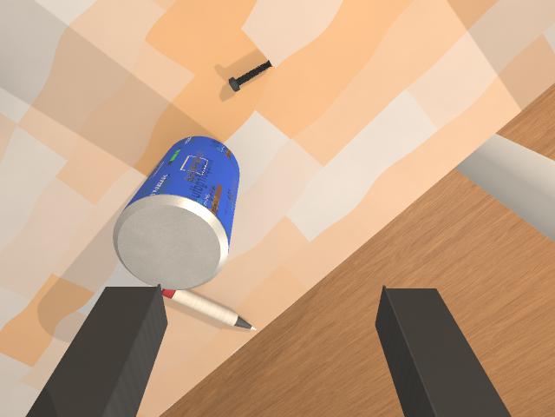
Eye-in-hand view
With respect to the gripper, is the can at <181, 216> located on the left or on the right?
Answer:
left
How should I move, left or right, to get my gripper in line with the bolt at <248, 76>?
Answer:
left
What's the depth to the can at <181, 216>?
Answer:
about 0.191 meters
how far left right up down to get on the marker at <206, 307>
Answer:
0.071 meters to the left, 0.197 meters down
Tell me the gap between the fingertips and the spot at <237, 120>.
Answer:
about 0.218 meters
